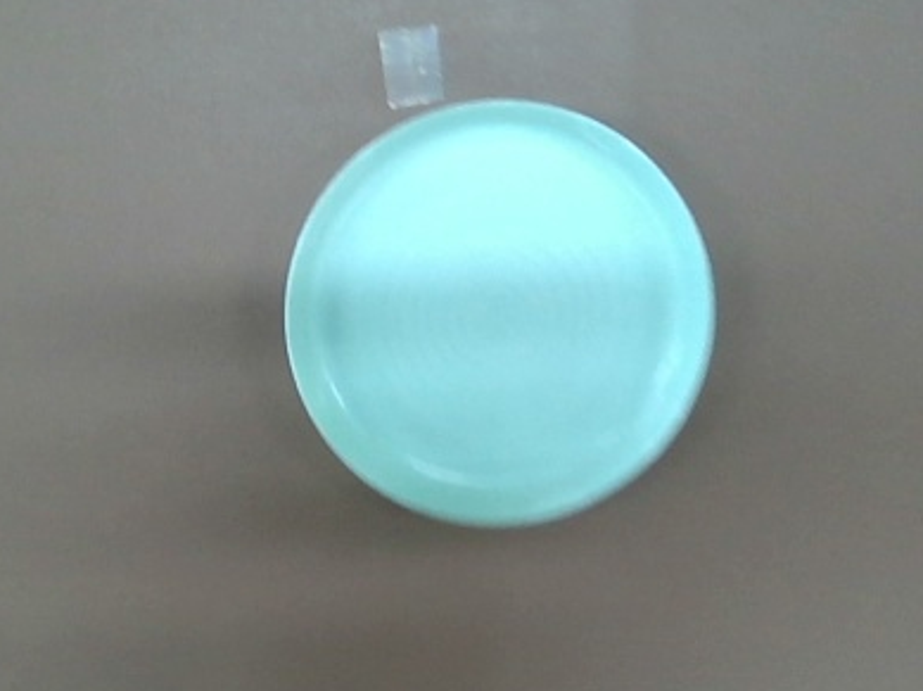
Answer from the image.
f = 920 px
width across the plate at (499, 286)	18 centimeters
depth of the plate at (499, 286)	41 centimeters
